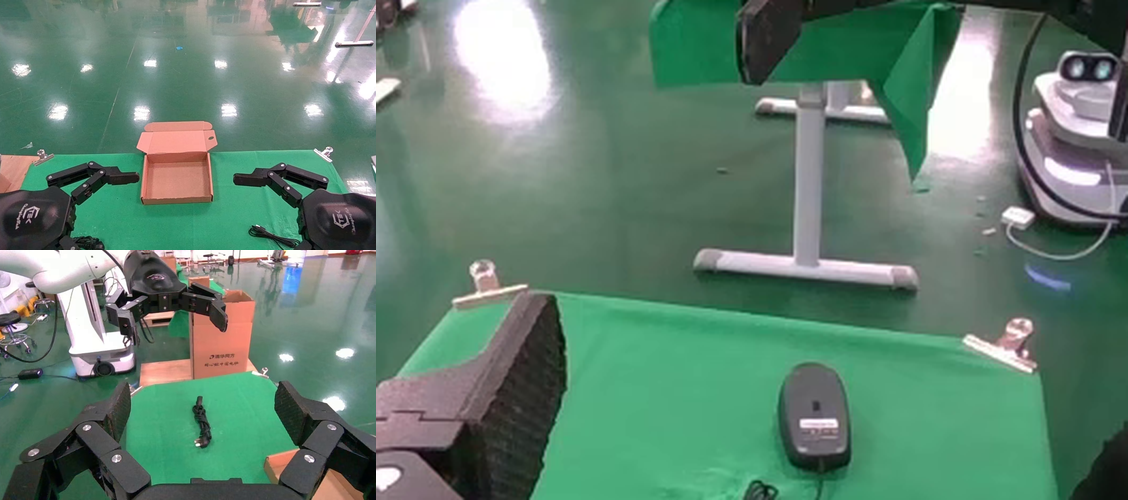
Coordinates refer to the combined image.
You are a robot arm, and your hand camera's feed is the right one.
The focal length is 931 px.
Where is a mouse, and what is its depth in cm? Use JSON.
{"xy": [816, 413], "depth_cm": 85.1}
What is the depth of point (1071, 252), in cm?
243.2
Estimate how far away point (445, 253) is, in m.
2.357
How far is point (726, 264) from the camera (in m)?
2.300
